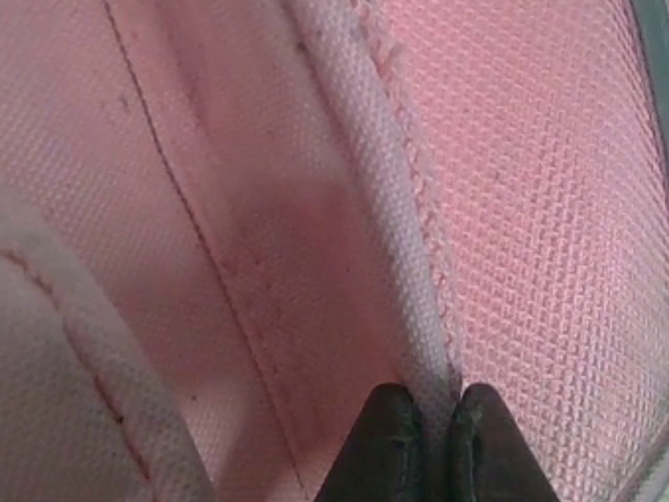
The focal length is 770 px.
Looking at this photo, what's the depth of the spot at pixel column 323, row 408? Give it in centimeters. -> 12.2 cm.
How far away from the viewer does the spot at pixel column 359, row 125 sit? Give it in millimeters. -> 101 mm.
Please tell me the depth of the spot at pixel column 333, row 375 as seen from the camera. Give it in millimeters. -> 119 mm.
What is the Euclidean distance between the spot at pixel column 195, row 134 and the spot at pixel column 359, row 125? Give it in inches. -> 1.3 in.
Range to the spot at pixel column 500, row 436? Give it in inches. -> 3.1 in.
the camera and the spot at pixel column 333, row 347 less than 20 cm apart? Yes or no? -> Yes.
